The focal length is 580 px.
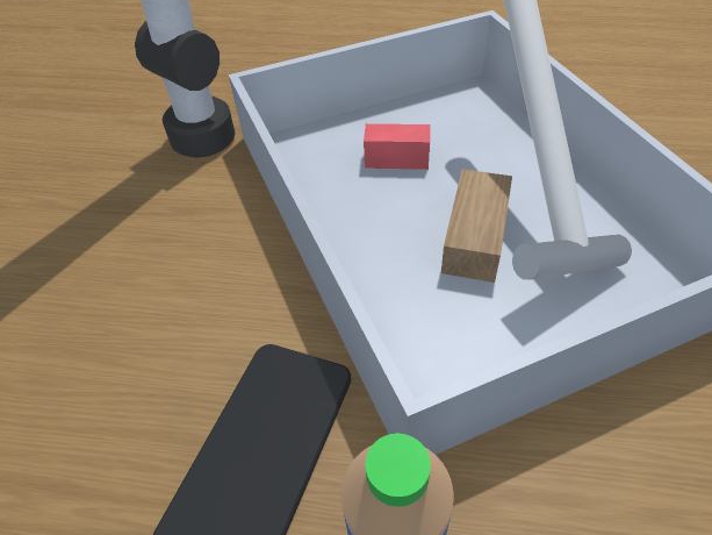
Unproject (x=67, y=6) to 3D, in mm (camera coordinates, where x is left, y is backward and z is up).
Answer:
(417, -858, 378)

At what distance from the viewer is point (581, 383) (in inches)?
15.88

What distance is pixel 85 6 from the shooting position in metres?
0.856

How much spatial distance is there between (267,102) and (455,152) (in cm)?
20.1

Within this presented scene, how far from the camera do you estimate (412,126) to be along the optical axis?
0.571m

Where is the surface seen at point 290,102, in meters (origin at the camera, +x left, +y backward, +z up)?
(0.068, -0.613, 0.173)

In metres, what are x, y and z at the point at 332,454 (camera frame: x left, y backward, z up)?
(0.016, -0.390, -0.127)

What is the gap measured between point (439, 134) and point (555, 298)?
0.775 feet

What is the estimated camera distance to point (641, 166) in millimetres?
493

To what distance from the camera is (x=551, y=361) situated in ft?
1.157

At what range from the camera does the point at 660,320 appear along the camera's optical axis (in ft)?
1.244

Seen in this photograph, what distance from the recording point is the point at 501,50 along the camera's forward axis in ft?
2.083

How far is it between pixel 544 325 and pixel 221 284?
0.268 metres

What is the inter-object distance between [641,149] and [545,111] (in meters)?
0.103

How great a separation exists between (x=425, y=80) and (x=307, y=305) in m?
0.329

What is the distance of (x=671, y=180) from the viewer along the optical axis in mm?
466

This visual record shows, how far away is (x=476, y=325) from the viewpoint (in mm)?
451
